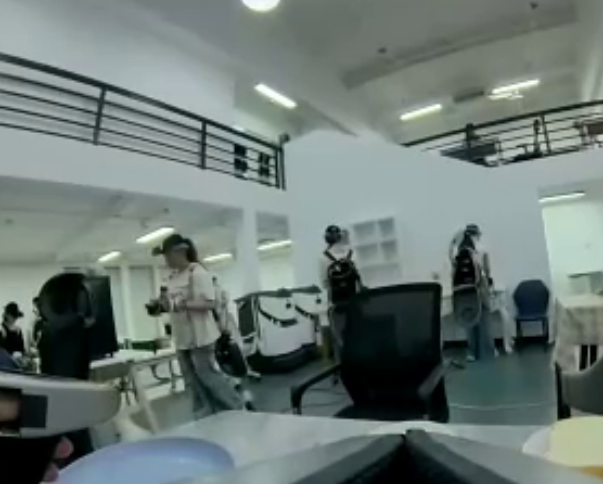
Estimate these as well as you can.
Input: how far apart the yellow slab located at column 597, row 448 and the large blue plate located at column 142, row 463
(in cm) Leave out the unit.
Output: 63
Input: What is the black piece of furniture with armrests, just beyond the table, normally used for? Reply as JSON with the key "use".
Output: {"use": "sitting on"}
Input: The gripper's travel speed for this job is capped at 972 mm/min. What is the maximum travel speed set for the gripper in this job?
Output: The gripper's maximum travel speed is 972 mm/min.
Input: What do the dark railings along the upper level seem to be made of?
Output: Painted metal
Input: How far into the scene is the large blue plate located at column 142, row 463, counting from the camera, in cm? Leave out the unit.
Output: 46
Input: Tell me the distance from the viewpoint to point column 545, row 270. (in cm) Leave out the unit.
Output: 307
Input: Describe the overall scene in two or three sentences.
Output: This is a large, bright indoor space with white walls, ceiling lights and an upper level edged by dark railings. Several people wearing dark headgear stand or walk around the room. In the foreground is a pale tabletop with a light blue plate-like item on it, and a black chair stands just beyond.
